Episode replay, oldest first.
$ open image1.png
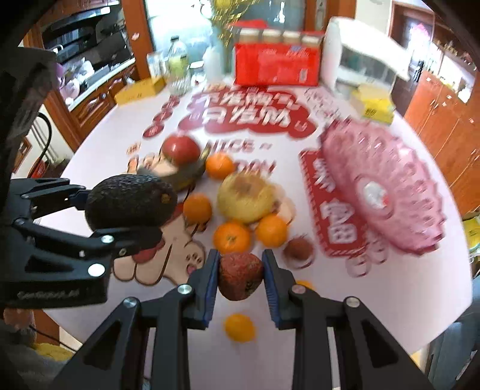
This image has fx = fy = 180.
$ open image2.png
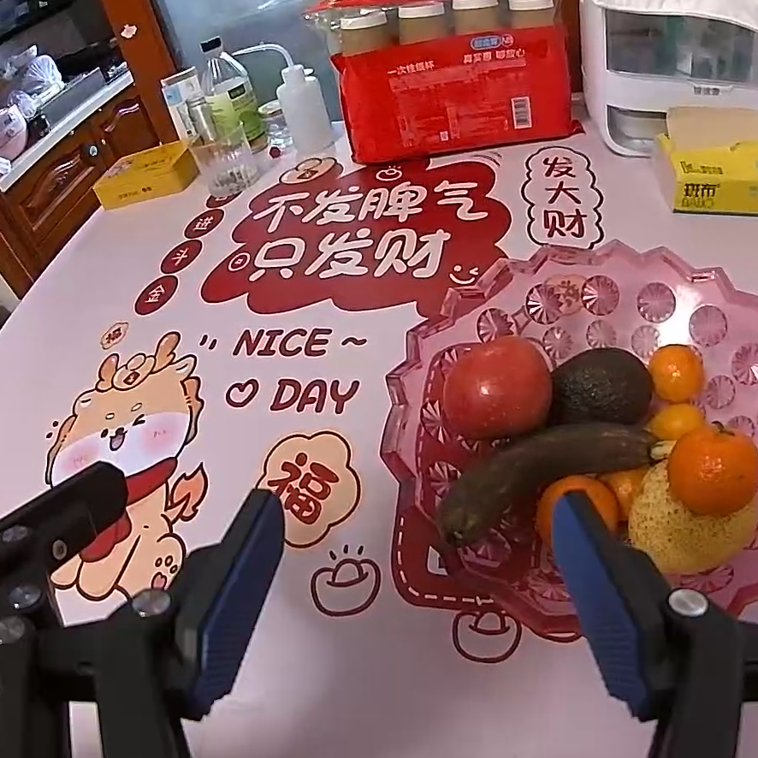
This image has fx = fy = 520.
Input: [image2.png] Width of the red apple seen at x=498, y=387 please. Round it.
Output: roughly 6 cm
